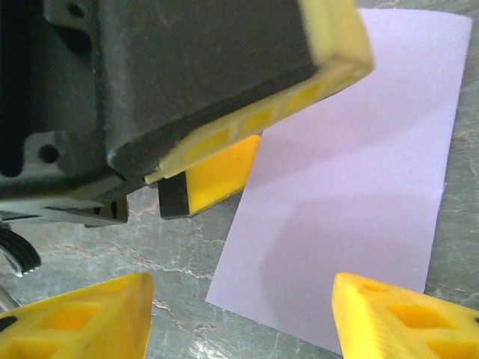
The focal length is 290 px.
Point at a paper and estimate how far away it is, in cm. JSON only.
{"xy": [343, 192], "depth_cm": 17.2}
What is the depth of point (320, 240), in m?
0.167
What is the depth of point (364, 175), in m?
0.170
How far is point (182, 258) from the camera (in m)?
0.205
